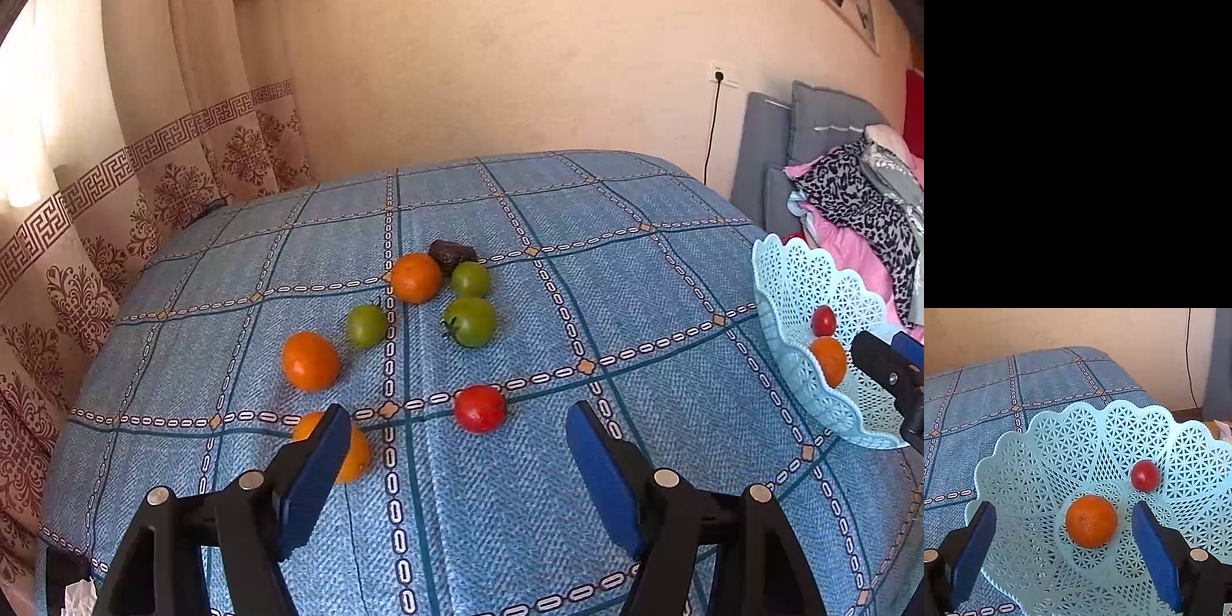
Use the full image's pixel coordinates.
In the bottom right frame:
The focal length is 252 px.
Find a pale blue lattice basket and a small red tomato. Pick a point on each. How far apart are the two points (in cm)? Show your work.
Pale blue lattice basket: pixel (1024, 469), depth ~ 21.5 cm
Small red tomato: pixel (1144, 475), depth ~ 21.1 cm
Offset in the image plane ~ 10.5 cm
Depth offset = 21.5 - 21.1 = 0.4 cm
Straight-line distance = sqrt(offset in the image plane**2 + depth offset**2) = sqrt(10.5**2 + 0.4**2) = 10.5 cm
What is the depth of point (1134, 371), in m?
1.292
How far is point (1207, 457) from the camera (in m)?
0.202
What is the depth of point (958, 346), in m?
1.074
